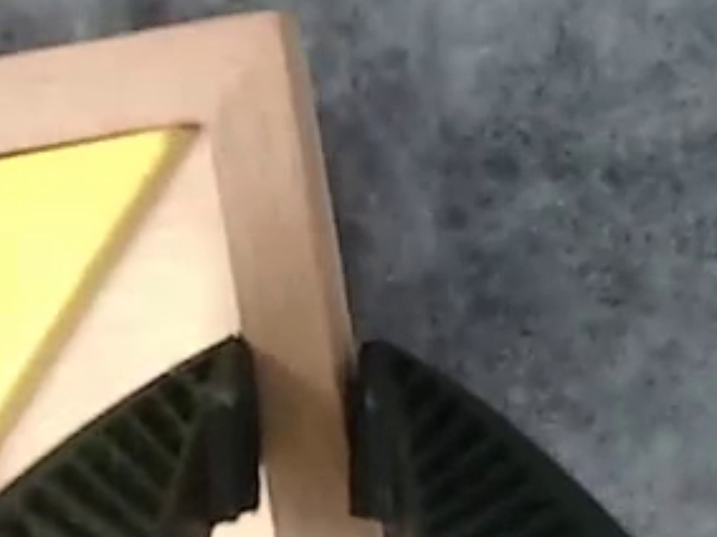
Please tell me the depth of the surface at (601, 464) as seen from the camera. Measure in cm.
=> About 14.3 cm from the camera.
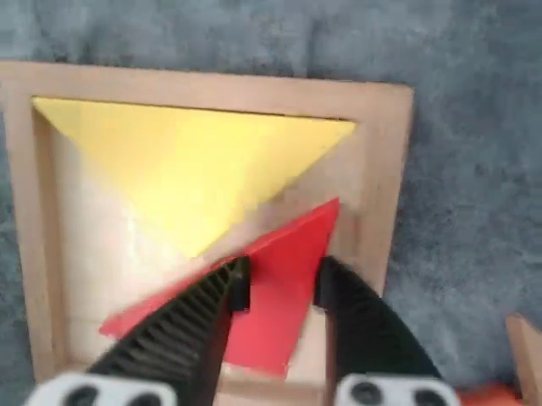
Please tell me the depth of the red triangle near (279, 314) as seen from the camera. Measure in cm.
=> About 12.8 cm from the camera.
